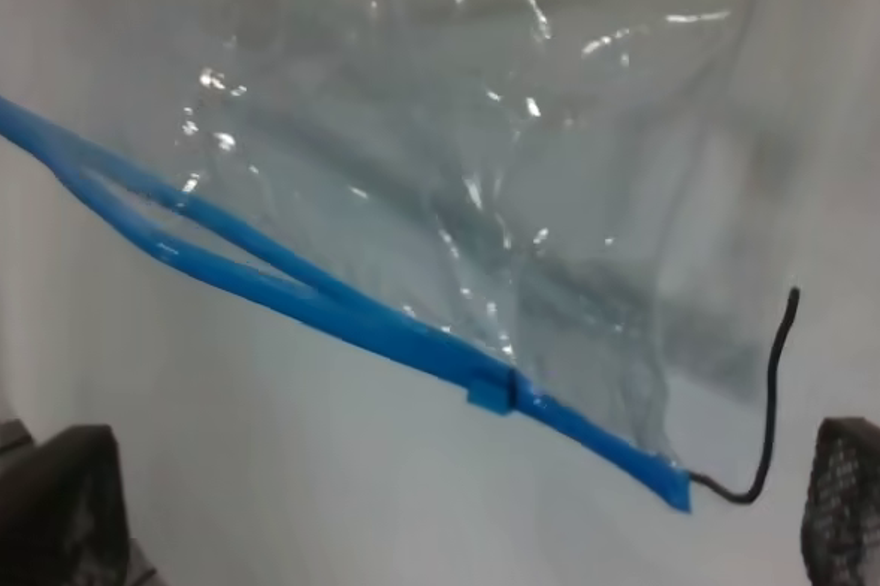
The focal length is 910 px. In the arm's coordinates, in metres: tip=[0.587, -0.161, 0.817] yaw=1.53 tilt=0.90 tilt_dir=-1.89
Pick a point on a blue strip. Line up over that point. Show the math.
Blue strip: at (462, 364)
Where the gripper would land: (782, 361)
Error right in the image ≈ -0.063 m
Error up in the image ≈ -0.011 m
Image right, in the arm's axes = (cos(yaw), sin(yaw)) = (cos(1.53), sin(1.53)) = (0.041, 0.999)
Image up, in the arm's axes = (-sin(yaw), cos(yaw)) = (-0.999, 0.041)
Move = error right * image right + error up * image up = -0.063 * (0.041, 0.999) + (-0.011) * (-0.999, 0.041) = (0.008, -0.063) m
New position = tip + move = (0.587, -0.161) + (0.008, -0.063) = (0.595, -0.224) m
Length of the move = sqrt(0.008^2 + (-0.063)^2) = 0.064 m
Lined up before moving (within 0.02 m)? 0.064 >= 0.02, so no
